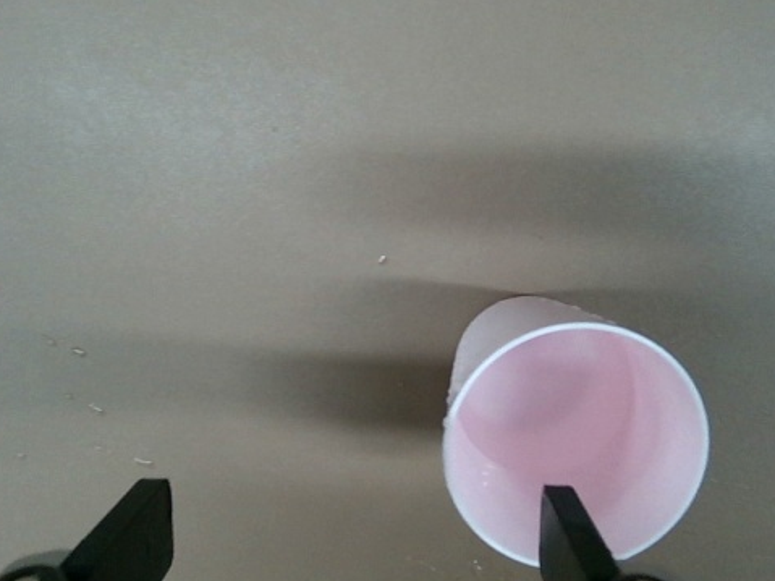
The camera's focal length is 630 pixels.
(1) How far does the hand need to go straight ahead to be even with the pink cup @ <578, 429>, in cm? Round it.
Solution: 9 centimeters
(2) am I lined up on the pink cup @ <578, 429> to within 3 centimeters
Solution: No
